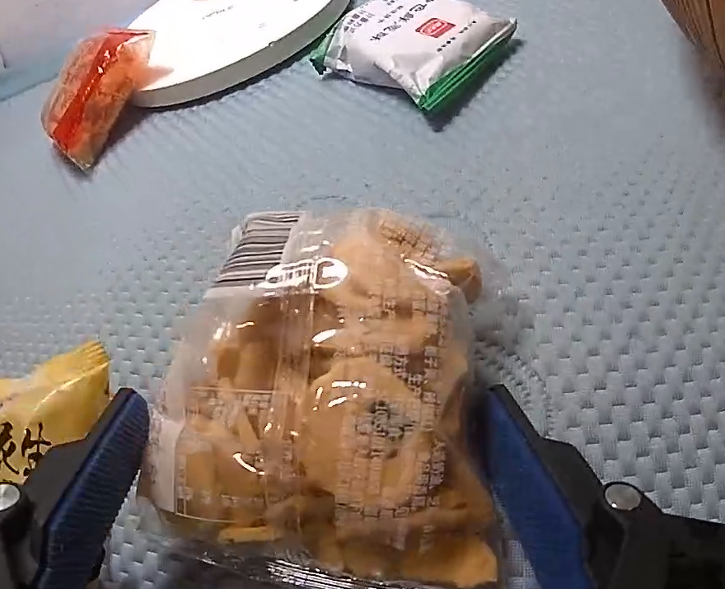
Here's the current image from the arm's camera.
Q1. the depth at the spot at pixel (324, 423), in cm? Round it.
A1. Around 9 cm.

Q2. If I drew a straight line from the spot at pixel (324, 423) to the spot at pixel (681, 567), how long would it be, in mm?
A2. Around 68 mm, point to point.

